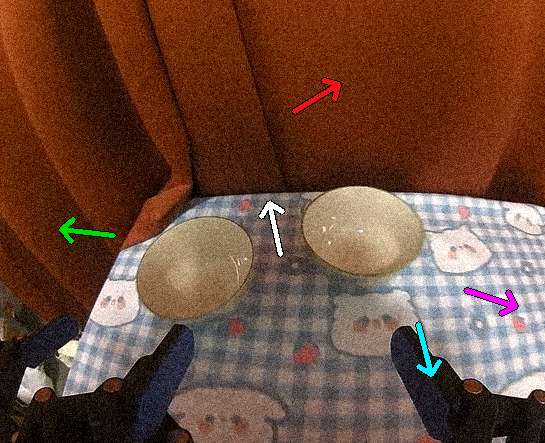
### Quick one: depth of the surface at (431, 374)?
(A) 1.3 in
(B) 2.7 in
B

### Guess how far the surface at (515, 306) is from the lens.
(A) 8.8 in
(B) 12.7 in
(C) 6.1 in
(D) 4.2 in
A

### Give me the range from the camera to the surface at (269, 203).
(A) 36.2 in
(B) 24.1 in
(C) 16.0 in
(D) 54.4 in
C

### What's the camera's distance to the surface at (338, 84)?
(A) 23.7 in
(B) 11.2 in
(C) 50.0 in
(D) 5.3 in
B

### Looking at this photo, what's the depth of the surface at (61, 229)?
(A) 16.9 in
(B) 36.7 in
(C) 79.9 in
A

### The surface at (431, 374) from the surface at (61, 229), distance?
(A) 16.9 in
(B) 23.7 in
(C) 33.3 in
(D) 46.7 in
B

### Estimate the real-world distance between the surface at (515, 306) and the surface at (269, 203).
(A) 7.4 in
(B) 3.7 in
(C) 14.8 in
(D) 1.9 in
C

